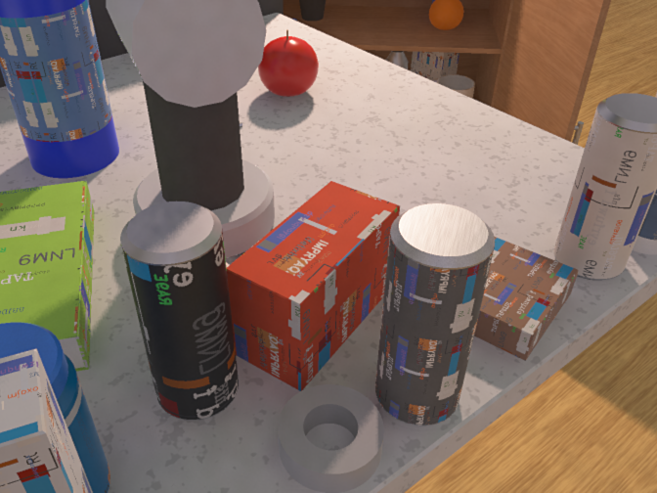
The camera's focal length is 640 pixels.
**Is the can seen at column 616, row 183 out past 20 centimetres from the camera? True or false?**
true

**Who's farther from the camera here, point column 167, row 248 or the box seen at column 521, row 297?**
the box seen at column 521, row 297

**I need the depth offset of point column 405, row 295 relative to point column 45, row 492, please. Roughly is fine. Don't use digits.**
twelve centimetres

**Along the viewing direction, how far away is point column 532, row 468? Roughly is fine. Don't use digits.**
one hundred thirty centimetres

